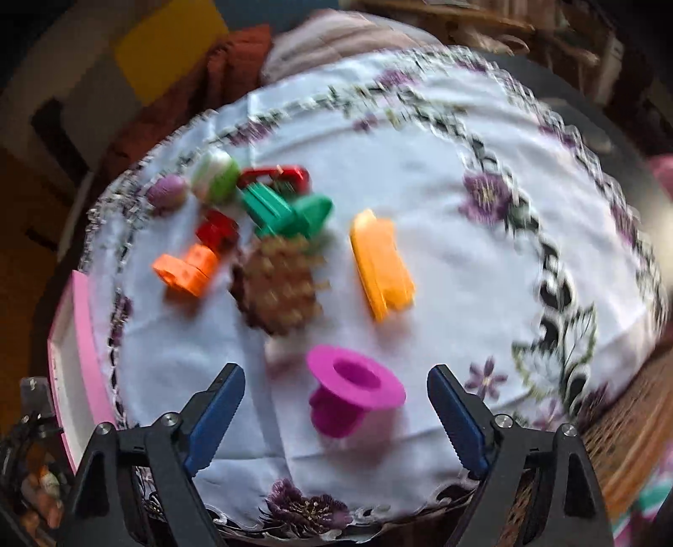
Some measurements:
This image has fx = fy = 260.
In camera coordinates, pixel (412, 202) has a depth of 18.8 cm.
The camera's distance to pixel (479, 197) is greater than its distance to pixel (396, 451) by 4.1 cm.
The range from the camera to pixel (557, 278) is 14.0 cm.
